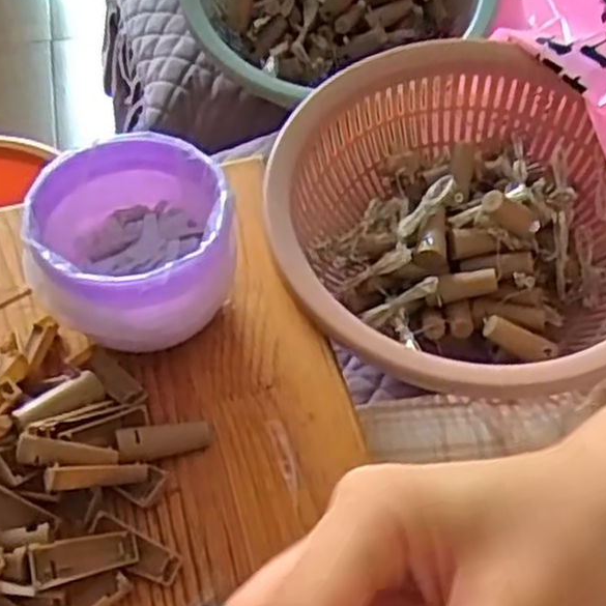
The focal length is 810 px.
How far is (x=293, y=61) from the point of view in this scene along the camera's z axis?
72.8 centimetres

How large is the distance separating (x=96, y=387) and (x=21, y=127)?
1.247 meters

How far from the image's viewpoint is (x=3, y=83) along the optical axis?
4.964 feet

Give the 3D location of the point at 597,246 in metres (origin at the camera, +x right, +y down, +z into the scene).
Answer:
(0.218, -0.042, 0.591)

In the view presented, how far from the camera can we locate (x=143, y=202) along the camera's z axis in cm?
50.1

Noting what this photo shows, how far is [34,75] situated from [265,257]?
117.6 cm

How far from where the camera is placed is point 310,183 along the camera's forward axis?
22.90 inches

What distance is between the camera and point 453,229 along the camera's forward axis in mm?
564

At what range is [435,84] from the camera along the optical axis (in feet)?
2.004

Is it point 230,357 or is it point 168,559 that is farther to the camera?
point 230,357

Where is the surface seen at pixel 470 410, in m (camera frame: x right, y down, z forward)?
(0.104, 0.066, 0.497)

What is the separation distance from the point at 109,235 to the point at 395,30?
38.4 cm

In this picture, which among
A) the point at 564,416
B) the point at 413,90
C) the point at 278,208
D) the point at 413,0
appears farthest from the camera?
the point at 413,0

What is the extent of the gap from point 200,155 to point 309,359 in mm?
135

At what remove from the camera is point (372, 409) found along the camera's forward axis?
518 millimetres

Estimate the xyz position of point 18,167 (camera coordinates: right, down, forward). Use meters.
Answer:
(-0.282, -0.135, 0.813)

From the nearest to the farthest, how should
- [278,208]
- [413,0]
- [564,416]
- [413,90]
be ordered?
[564,416] < [278,208] < [413,90] < [413,0]

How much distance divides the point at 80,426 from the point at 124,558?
0.239ft

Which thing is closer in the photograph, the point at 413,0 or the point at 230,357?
the point at 230,357

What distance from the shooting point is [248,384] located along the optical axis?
18.64 inches

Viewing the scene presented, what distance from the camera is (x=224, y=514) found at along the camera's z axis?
0.430m

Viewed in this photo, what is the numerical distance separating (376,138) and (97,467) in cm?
33.7
